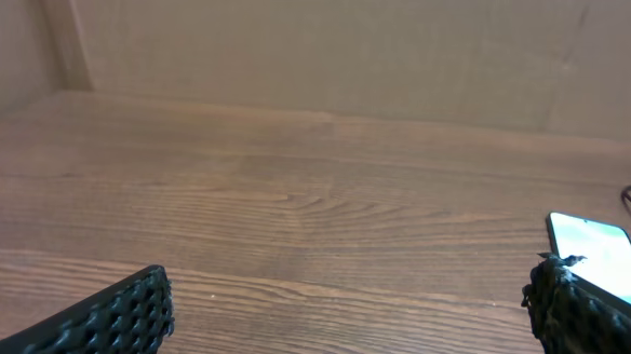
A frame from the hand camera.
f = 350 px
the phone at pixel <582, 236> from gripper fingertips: 368 mm
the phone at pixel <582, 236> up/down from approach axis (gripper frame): down: 157 mm
